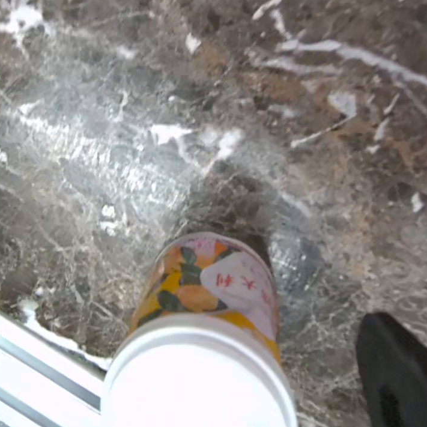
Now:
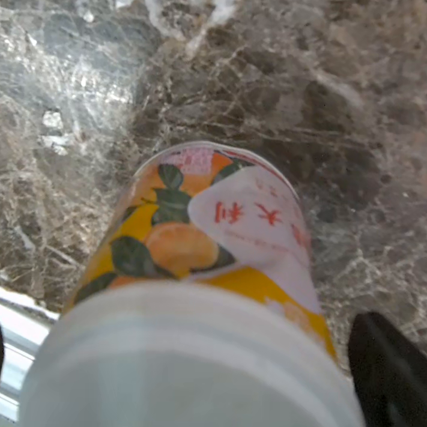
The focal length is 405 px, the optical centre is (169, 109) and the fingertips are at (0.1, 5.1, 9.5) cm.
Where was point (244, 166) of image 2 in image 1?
[235, 251]
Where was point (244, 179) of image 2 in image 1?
[234, 260]
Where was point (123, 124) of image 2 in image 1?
[156, 217]
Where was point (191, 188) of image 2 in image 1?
[201, 264]
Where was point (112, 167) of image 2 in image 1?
[146, 246]
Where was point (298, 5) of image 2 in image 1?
[270, 152]
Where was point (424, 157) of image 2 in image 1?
[351, 252]
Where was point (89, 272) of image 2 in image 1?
[143, 311]
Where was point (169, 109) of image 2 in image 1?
[187, 209]
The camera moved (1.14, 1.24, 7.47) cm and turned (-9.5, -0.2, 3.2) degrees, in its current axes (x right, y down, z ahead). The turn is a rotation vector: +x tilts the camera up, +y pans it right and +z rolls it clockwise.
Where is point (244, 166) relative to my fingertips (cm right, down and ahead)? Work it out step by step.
Same point in image 1: (235, 251)
Lens distortion: small
Without the rotation = (235, 251) rotated by (9.5, 0.2, -3.2) degrees = (239, 175)
Disparity in y = 175 − 166 = 9 px, too small to triangulate
Depth ≈ 11.6 cm
Right of the camera = (x − centre x) × depth / focal length = (244 − 169) × 11.6 / 405 = 2.1 cm
Down from the camera = (y − centre y) × depth / focal length = (166 − 109) × 11.6 / 405 = 1.6 cm
From the fingertips = (right, down, depth) − fingertips = (2.1, 1.6, 11.6) − (0.1, 5.1, 9.5) = (2.0, -3.5, 2.1) cm
Between the fingers? no
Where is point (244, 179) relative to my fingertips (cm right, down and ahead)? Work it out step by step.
Same point in image 1: (234, 260)
Lens distortion: small
Without the rotation = (234, 260) rotated by (9.5, 0.2, -3.2) degrees = (239, 184)
Disparity in x = 239 − 244 = -5 px, too small to triangulate
Depth ≈ 10.8 cm
Right of the camera = (x − centre x) × depth / focal length = (244 − 169) × 10.8 / 405 = 2.0 cm
Down from the camera = (y − centre y) × depth / focal length = (179 − 109) × 10.8 / 405 = 1.9 cm
From the fingertips = (right, down, depth) − fingertips = (2.0, 1.9, 10.8) − (0.1, 5.1, 9.5) = (1.9, -3.2, 1.3) cm
Between the fingers? no
